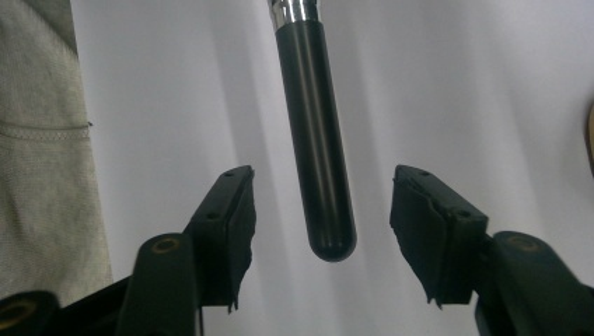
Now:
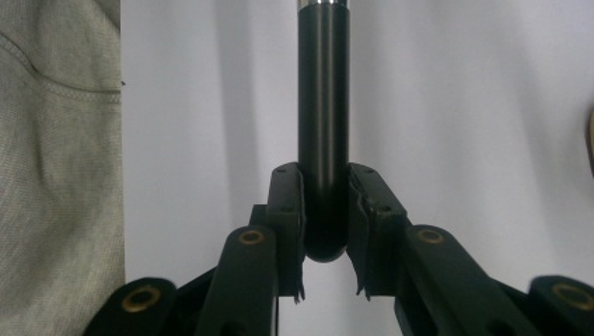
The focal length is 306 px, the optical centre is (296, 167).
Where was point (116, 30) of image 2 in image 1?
[78, 60]
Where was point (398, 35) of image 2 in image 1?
[375, 41]
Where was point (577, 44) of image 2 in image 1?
[573, 31]
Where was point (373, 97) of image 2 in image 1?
[353, 113]
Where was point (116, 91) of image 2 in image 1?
[87, 127]
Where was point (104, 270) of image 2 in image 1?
hidden
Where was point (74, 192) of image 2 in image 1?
[59, 238]
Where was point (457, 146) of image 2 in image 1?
[446, 158]
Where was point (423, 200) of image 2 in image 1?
hidden
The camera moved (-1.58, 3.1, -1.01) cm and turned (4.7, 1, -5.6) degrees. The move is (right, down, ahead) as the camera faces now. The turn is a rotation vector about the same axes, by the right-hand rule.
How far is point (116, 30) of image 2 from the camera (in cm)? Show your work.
Same point in image 1: (78, 60)
Lens distortion: small
With the camera's turn undone = (78, 60) rotated by (-4.7, -1, 5.6) degrees = (86, 66)
Disparity in y = 66 - 30 = 36 px
Pixels from centre = 66 - 167 = -101 px
Depth = (focal length * move down - pixels from centre * move ahead) / disparity = (306 * 3.1 - (-101) * (-1.01)) / 36 = (948.6 - 102.01) / 36 = 846.59 / 36 = 23.5 cm
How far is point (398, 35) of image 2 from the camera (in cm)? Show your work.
Same point in image 1: (375, 41)
Lens distortion: small
With the camera's turn undone = (375, 41) rotated by (-4.7, -1, 5.6) degrees = (377, 78)
Disparity in y = 78 - 35 = 43 px
Pixels from centre = 78 - 167 = -89 px
Depth = (focal length * move down - pixels from centre * move ahead) / disparity = (306 * 3.1 - (-89) * (-1.01)) / 43 = (948.6 - 89.89) / 43 = 858.71 / 43 = 20.0 cm
